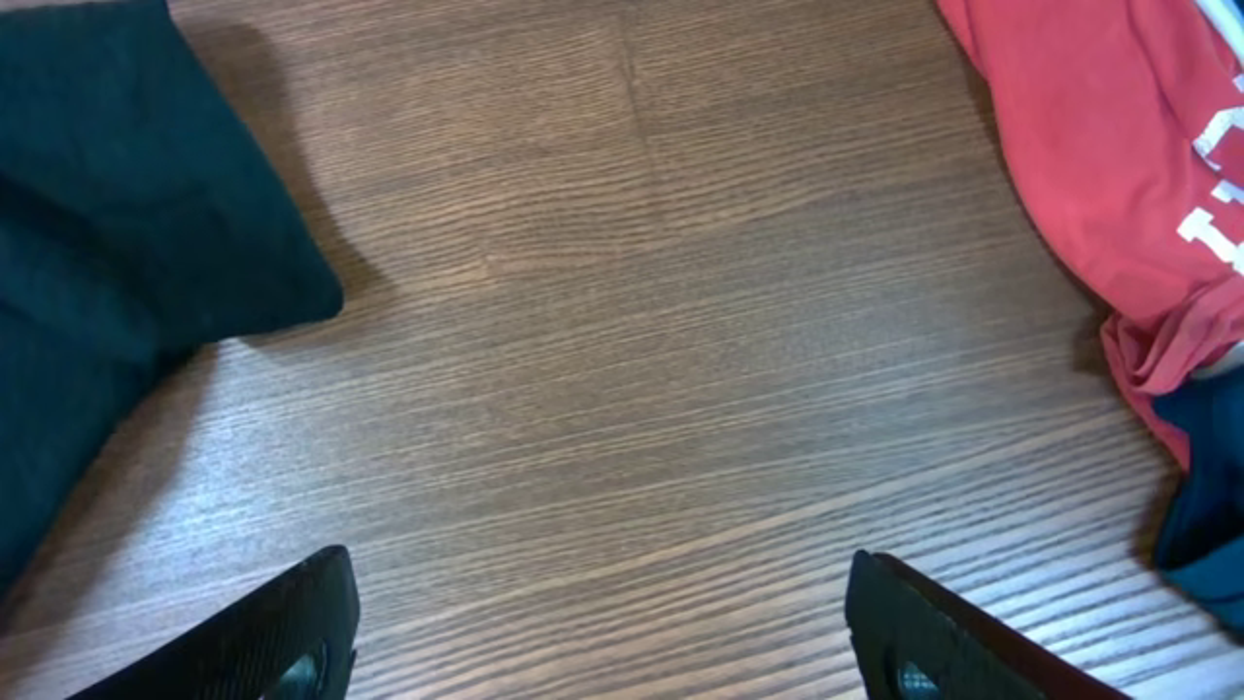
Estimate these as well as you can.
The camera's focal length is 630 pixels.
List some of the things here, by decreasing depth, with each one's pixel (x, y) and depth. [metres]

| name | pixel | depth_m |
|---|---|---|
| red shirt | [1120, 123] | 0.262 |
| dark teal cloth | [1200, 547] | 0.253 |
| dark teal cloth | [142, 224] | 0.239 |

